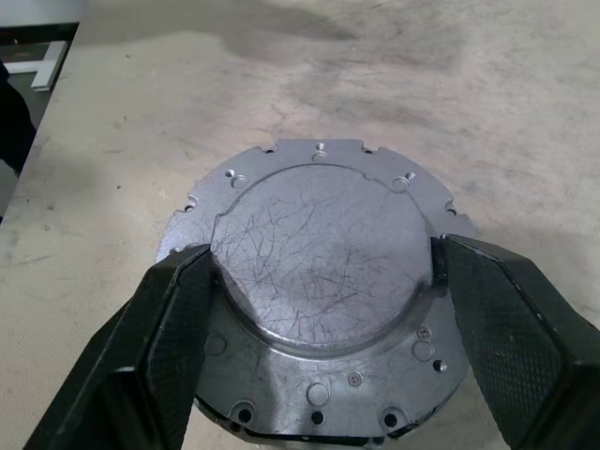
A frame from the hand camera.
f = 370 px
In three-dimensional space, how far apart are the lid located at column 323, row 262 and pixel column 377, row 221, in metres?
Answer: 0.019 metres
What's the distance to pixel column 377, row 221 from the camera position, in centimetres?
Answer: 9.9 centimetres
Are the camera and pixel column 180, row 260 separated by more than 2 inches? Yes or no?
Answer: Yes
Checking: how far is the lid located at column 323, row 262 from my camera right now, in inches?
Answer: 3.7 inches
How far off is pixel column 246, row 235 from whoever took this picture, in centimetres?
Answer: 9.8 centimetres
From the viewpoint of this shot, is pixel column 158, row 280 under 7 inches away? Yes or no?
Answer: Yes
